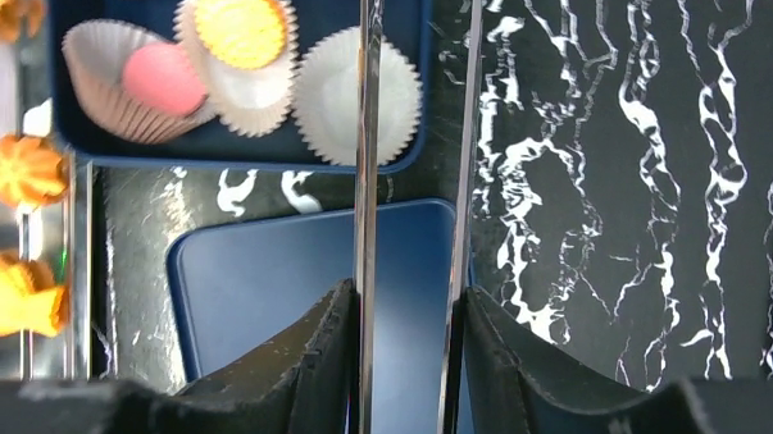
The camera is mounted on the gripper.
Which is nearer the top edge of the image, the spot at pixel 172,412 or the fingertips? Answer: The fingertips are nearer the top of the image than the spot at pixel 172,412.
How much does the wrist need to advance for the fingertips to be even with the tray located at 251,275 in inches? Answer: 3.9 in or so.
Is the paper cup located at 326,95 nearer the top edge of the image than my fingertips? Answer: Yes.
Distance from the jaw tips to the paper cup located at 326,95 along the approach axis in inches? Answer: Roughly 6.7 in ahead of the tips.
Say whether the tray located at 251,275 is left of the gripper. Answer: Yes
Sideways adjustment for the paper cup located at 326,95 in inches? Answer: I'd say 2.0 in to the left.
